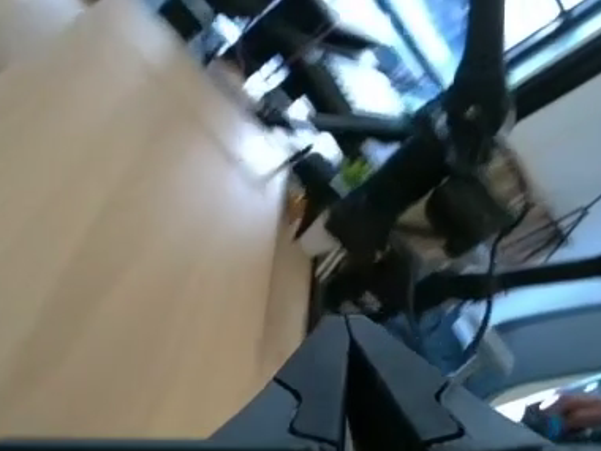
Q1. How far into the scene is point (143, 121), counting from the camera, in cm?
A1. 34 cm

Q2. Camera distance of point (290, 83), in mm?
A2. 1081 mm

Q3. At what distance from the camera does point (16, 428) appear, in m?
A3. 0.18 m

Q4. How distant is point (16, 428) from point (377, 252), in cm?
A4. 42 cm

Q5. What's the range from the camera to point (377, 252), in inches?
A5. 22 in

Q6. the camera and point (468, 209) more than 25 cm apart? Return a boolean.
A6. true

